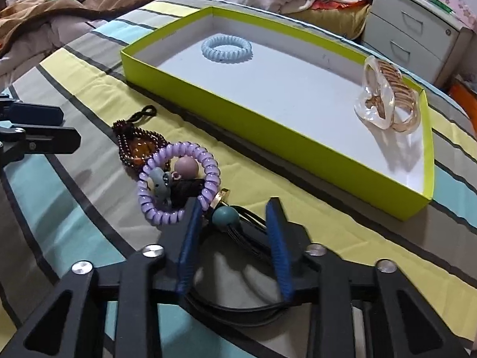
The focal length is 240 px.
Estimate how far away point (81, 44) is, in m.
0.278
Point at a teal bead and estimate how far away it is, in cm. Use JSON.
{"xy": [225, 214], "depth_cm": 11.5}
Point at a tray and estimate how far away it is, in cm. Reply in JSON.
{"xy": [288, 100], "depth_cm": 20.5}
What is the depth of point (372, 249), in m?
0.124
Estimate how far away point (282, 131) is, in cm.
14.6
